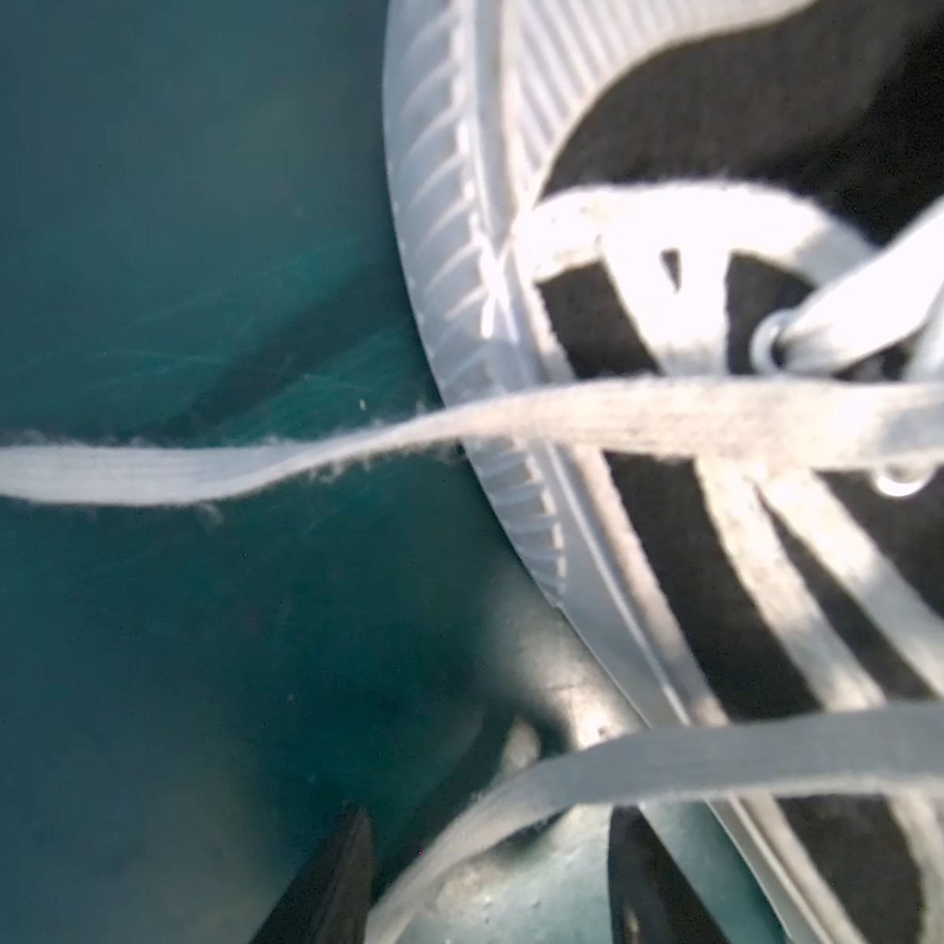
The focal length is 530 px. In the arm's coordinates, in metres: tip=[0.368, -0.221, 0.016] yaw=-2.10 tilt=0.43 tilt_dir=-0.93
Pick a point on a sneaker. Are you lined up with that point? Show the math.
Sneaker: pixel (868, 194)
Where the gripper would land: (482, 818)
Gap right in the picture: about 0.039 m
Gap up in the picture: about 0.088 m
Picture right, in the arm's axes = (cos(yaw), sin(yaw)) = (cos(-2.10), sin(-2.10)) = (-0.505, -0.863)
Picture up, in the arm's axes = (-sin(yaw), cos(yaw)) = (0.863, -0.505)
Move = gap right * picture right + gap up * picture up = 0.039 * (-0.505, -0.863) + 0.088 * (0.863, -0.505) = (0.056, -0.078) m
New position = tip + move = (0.368, -0.221) + (0.056, -0.078) = (0.424, -0.299) m
Distance to move = sqrt(0.056^2 + (-0.078)^2) = 0.096 m
Lined up (within 0.02 m)? 0.096 >= 0.02, so no
